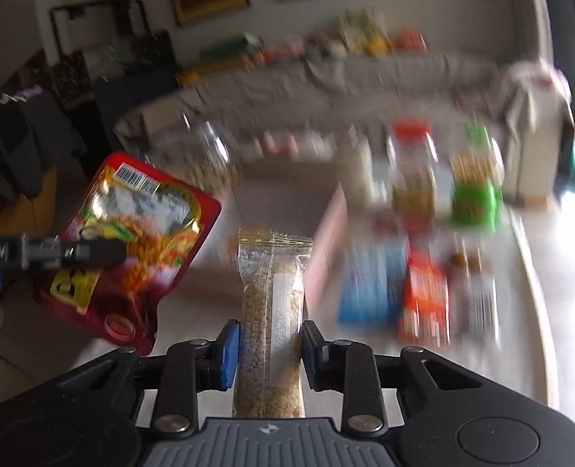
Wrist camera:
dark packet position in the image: (477, 296)
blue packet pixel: (370, 283)
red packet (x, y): (424, 304)
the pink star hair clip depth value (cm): No pink star hair clip in view
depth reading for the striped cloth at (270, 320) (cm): Not visible
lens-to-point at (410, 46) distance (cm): 177
